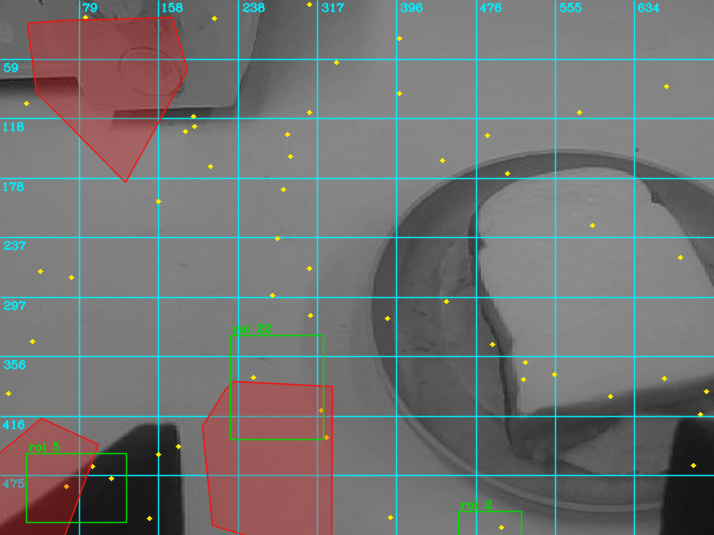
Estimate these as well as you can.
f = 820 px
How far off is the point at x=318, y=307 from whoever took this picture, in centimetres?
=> 44.3 centimeters
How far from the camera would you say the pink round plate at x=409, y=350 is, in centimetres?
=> 41.2 centimeters
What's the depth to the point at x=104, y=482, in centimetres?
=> 9.9 centimeters
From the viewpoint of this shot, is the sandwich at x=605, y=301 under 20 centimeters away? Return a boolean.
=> False
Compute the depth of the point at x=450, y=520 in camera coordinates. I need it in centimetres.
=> 36.1 centimeters
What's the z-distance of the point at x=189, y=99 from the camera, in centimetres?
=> 52.4 centimeters
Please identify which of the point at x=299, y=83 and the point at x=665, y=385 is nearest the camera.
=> The point at x=665, y=385
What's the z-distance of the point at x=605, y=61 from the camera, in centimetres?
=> 54.9 centimeters
